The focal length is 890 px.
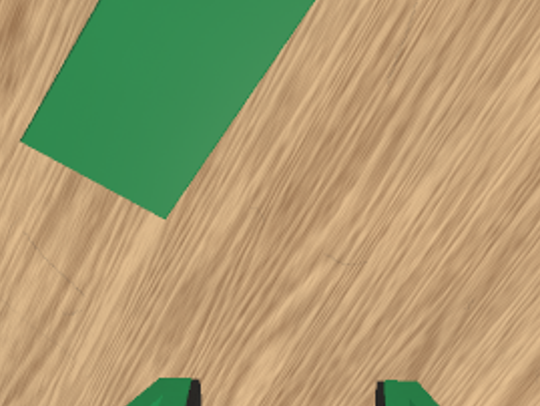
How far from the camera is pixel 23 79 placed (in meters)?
0.295

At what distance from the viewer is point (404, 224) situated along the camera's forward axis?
0.314 meters

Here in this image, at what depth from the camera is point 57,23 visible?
0.933 feet

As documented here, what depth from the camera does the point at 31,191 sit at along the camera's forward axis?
0.317 meters

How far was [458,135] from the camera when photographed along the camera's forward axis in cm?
29.4

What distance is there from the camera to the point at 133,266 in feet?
1.086

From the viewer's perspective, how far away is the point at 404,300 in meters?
0.331

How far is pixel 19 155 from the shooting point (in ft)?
1.018
